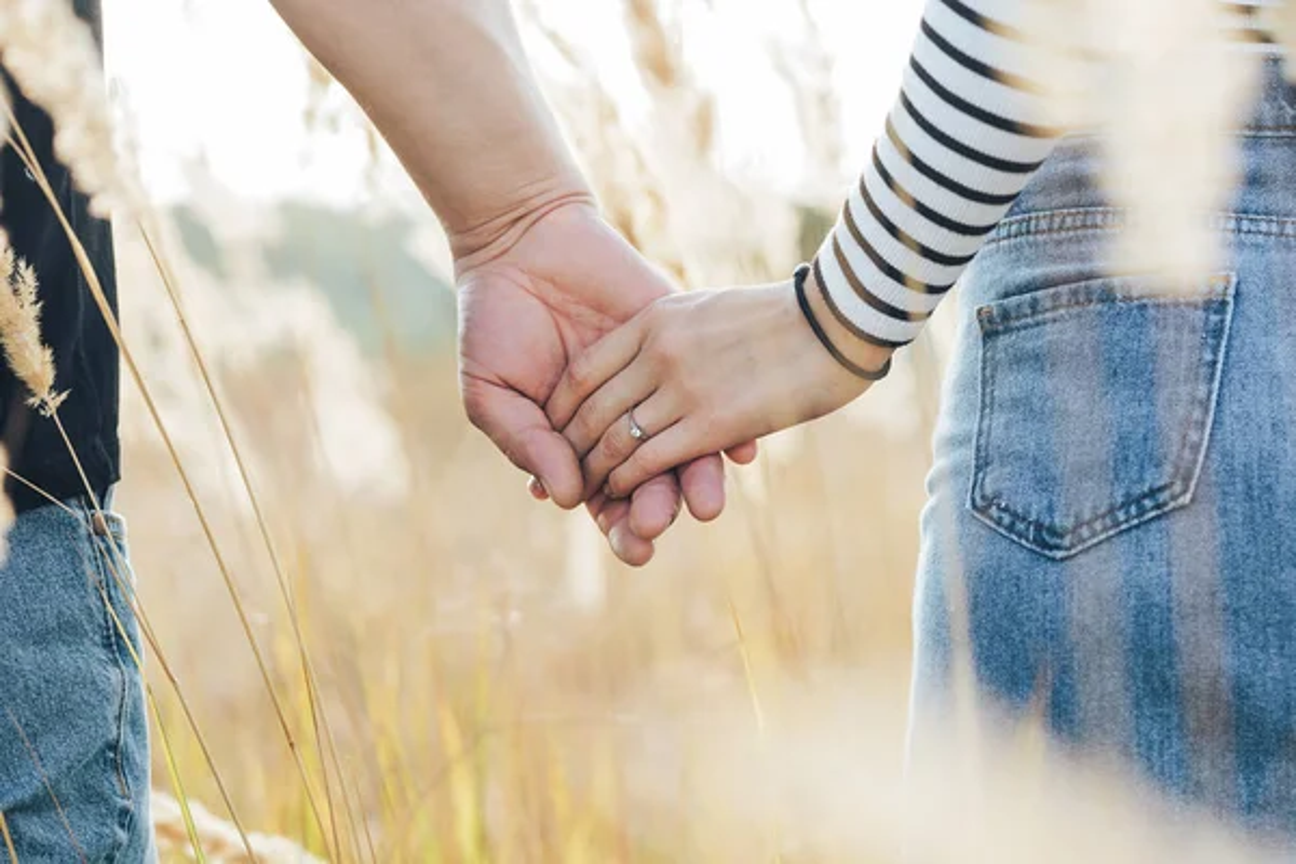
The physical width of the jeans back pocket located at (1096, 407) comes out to 13.6 cm.
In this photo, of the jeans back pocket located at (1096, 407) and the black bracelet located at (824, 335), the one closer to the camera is the jeans back pocket.
